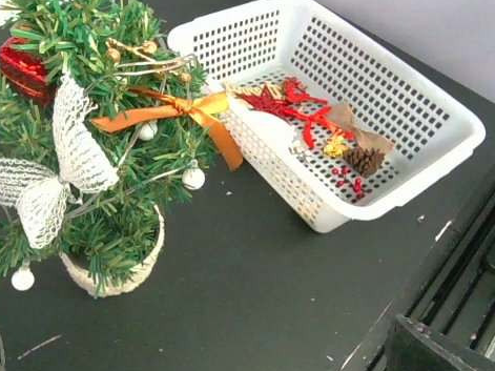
Question: Does the shiny red gift-box ornament at column 22, row 68 lie closer than 10 cm to the tips of the claw?
Answer: no

Question: If I want the fingers aimed exactly at the orange ribbon bow at column 200, row 108, how do I shift them without going forward (cm)?
Answer: right 0.1 cm / up 0.9 cm

Question: Along the approach axis only, how far from the fingertips to the orange ribbon bow at column 200, row 108 (cm)?
Answer: 19.6 cm

